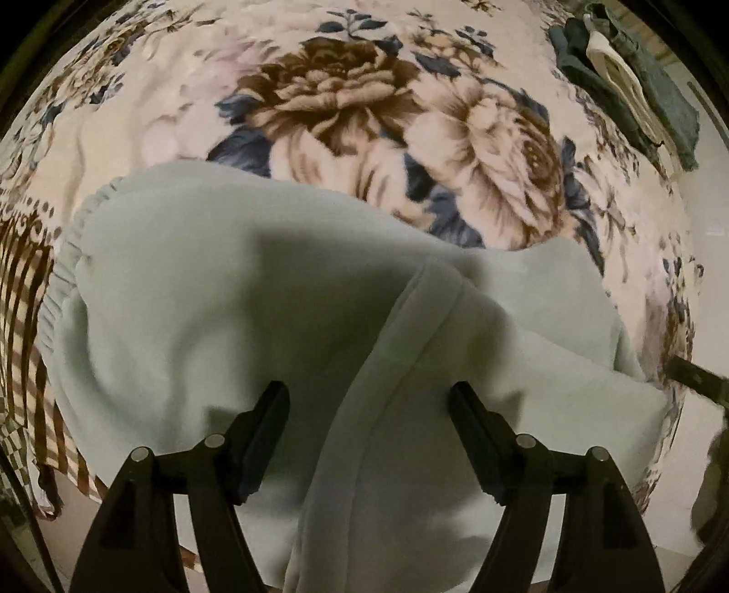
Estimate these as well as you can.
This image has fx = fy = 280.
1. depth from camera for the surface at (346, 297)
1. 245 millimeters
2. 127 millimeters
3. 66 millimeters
2. 127 millimeters
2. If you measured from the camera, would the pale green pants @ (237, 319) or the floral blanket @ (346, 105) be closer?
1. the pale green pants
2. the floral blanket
1. the pale green pants
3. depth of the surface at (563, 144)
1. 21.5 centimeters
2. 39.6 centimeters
1. 21.5 centimeters
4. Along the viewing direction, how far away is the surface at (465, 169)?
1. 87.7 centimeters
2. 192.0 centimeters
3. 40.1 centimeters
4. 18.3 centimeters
4. 18.3 centimeters
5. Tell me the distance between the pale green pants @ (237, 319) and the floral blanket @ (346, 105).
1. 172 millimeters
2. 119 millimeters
1. 172 millimeters
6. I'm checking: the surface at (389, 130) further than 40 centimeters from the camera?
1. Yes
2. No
2. No
